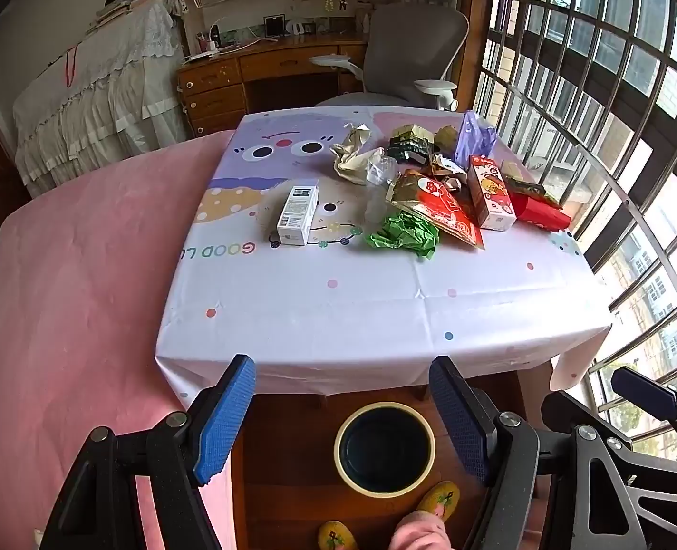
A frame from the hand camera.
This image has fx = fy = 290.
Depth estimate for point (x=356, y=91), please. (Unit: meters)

Around 1.350 m.

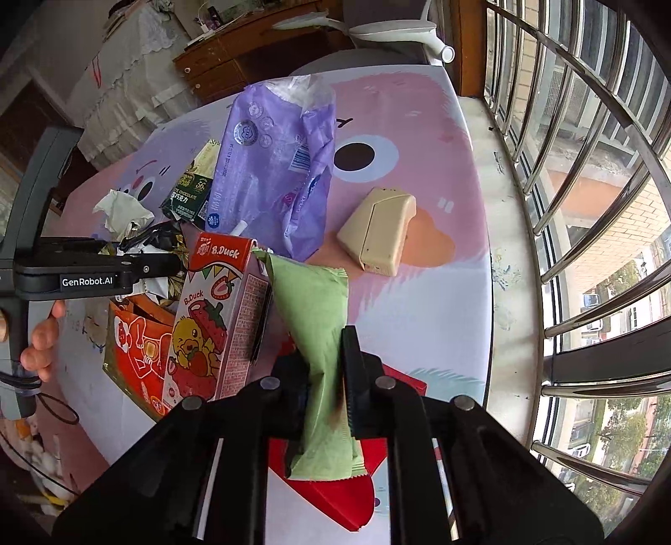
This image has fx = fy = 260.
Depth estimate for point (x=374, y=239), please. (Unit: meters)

Around 0.176 m.

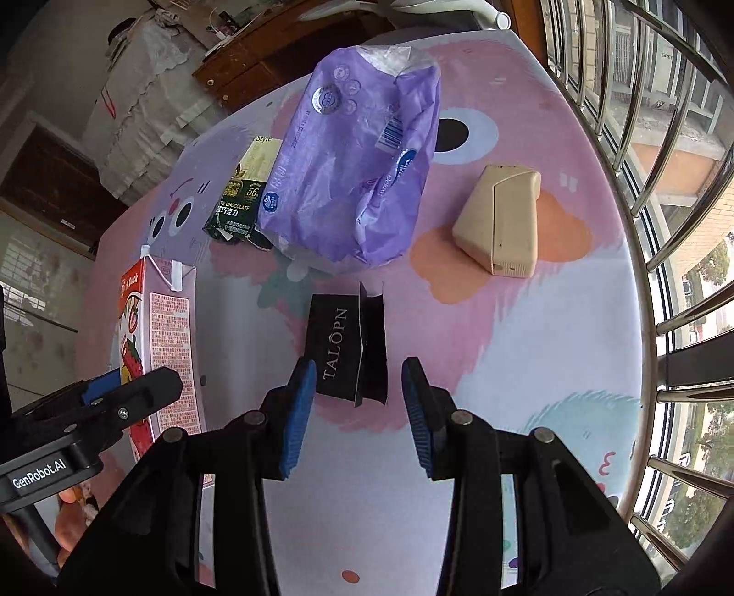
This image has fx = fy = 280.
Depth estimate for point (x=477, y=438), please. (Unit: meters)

Around 0.066 m.

